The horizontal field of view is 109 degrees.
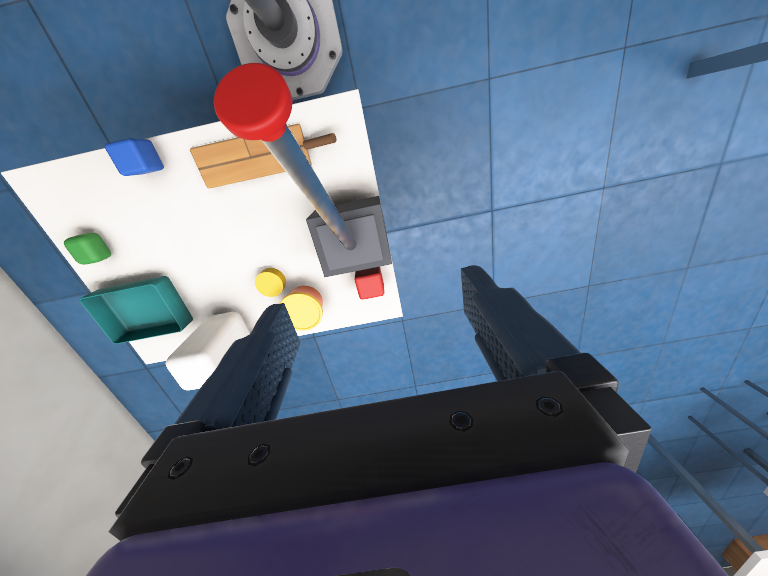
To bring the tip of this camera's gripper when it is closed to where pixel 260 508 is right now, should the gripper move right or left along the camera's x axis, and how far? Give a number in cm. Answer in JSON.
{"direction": "left", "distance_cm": 1.8}

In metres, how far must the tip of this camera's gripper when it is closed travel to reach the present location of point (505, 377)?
0.074

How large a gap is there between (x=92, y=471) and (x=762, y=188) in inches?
142.60

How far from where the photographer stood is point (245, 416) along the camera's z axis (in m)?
0.097

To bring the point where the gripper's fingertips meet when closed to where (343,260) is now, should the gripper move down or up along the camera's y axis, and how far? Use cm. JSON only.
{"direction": "up", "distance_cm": 6.4}

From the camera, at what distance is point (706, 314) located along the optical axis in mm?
1574

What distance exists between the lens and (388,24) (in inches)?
38.09

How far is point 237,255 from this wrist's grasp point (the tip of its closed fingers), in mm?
591

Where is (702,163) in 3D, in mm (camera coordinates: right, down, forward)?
(1393, -544, 1211)

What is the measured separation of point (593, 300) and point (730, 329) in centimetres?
92.5

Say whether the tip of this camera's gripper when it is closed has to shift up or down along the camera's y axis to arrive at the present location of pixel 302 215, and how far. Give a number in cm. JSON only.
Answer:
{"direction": "up", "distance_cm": 16.8}

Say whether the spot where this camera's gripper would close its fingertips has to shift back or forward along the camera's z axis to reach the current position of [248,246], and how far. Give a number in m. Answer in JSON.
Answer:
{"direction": "forward", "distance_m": 0.473}

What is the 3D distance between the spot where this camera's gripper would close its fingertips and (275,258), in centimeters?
55.3

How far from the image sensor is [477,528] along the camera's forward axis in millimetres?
40

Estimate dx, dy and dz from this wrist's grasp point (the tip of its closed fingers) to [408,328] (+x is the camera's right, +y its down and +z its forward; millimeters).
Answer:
(141, 215, 1387)

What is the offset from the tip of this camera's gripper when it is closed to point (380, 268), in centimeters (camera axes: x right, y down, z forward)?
(-0.4, -5.6, 49.7)

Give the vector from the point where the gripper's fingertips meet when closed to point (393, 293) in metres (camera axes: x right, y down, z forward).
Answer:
(0.028, 0.003, 0.541)

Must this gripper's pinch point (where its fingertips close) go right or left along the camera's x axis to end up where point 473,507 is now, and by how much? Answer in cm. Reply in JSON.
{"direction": "right", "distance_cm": 1.8}

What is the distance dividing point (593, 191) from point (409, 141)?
2.830 feet

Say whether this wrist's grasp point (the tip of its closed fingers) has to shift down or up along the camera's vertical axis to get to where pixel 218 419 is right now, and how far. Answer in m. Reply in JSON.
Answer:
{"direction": "down", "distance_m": 0.029}
